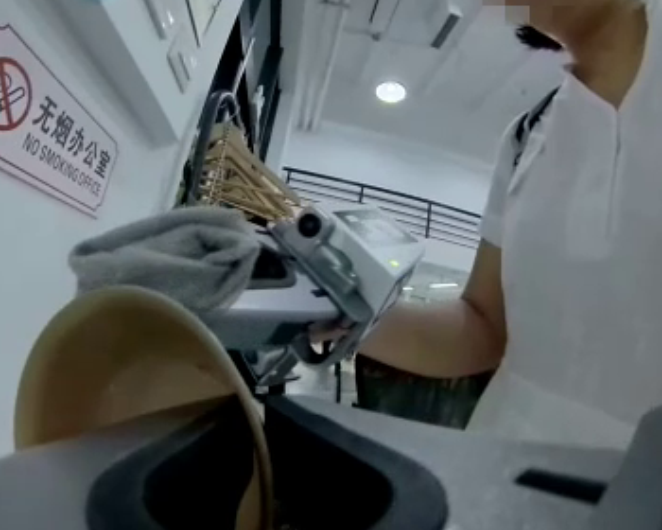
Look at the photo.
Which has the larger depth value, the spot at (256, 108) or the spot at (437, 25)? -> the spot at (437, 25)
So which is further, the spot at (420, 139) or the cloth located at (167, 252)? -> the spot at (420, 139)
What is the depth value of the spot at (191, 241) in cm? -> 10 cm
Between the cloth located at (167, 252) and the spot at (191, 241), what's the distance in cm? -> 1 cm
Find the depth of the spot at (331, 176). (Unit: cm) -> 516 cm
